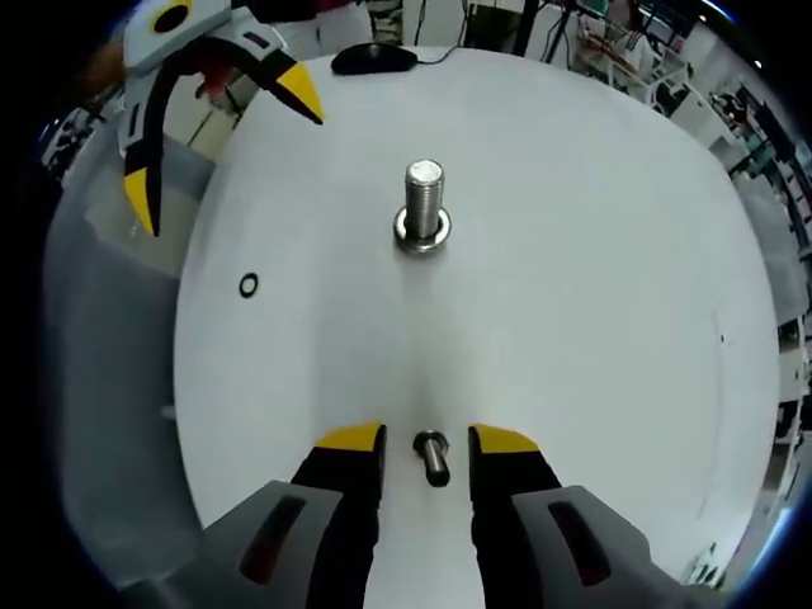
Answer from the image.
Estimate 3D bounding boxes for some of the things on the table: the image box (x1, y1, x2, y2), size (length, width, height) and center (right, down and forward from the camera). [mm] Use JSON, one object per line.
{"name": "large silver bolt", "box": [393, 160, 450, 254], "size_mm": [34, 26, 67], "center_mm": [9, -50, 148]}

